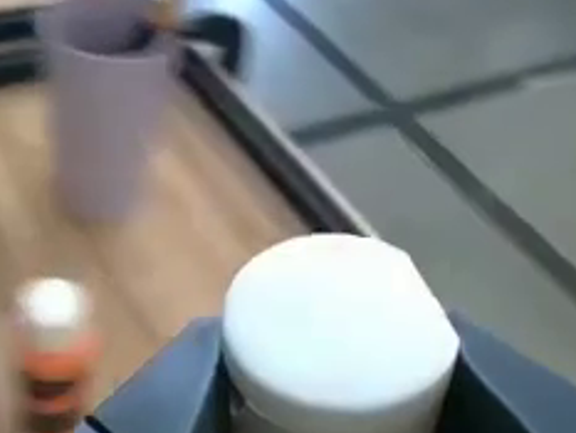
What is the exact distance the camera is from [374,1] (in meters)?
2.570

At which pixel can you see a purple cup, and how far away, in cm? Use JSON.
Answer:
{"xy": [100, 95], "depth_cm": 44.2}

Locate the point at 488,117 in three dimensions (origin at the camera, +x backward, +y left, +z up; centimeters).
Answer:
(-222.0, -54.9, 27.2)

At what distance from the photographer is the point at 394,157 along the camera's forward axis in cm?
201.2

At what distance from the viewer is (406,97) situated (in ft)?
7.257

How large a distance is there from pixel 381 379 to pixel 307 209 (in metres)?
0.461

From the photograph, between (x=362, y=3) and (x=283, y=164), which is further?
(x=362, y=3)

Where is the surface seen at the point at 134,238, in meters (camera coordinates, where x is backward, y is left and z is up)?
(-0.510, 0.098, -0.014)

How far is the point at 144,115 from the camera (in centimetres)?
46.6

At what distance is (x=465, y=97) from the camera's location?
2270 millimetres

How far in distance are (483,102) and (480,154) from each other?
0.241m

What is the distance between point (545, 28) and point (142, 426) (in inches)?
110.31

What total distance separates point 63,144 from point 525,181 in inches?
68.38

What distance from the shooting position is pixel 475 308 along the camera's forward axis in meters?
1.707

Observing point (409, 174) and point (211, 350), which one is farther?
point (409, 174)

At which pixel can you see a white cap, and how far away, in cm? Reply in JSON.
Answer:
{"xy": [332, 357], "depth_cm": 8.8}

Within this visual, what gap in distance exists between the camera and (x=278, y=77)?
2161 mm

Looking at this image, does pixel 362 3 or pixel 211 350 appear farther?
pixel 362 3

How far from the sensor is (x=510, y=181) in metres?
2.039
